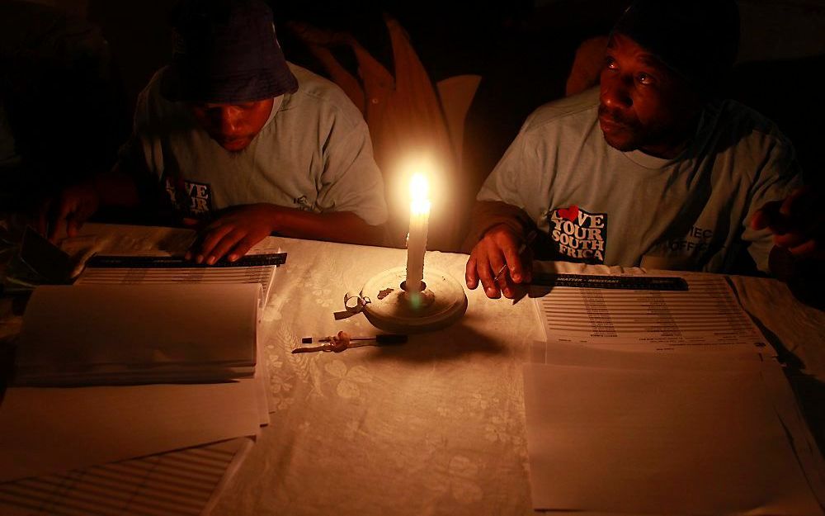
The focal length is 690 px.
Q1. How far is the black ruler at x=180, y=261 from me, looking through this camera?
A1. around 102.6 centimeters

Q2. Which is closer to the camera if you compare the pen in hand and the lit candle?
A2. the lit candle

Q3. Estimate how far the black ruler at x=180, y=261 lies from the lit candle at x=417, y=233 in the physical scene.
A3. around 39.4 centimeters

